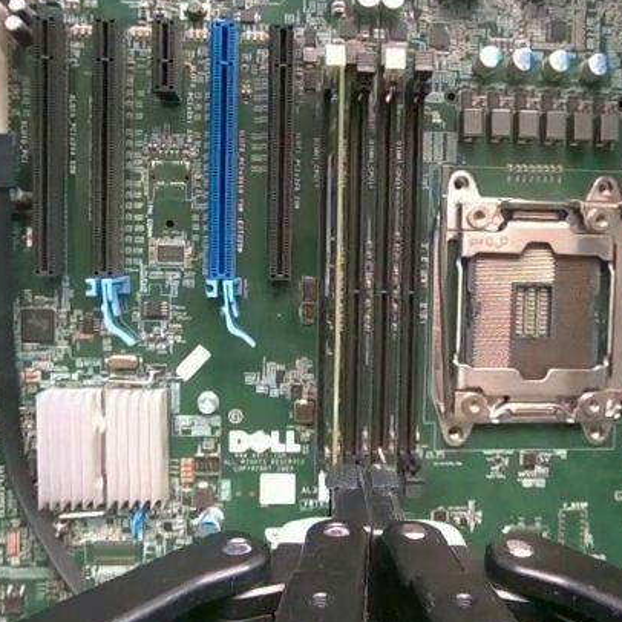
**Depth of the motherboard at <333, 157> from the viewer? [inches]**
Roughly 8.3 inches.

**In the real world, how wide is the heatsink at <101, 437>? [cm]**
Roughly 4.5 centimetres.

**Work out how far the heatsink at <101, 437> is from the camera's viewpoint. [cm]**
Roughly 21.2 centimetres.

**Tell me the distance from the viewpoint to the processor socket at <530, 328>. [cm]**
Roughly 22.7 centimetres.

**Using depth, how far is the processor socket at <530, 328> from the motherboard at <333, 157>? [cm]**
Roughly 9.8 centimetres.

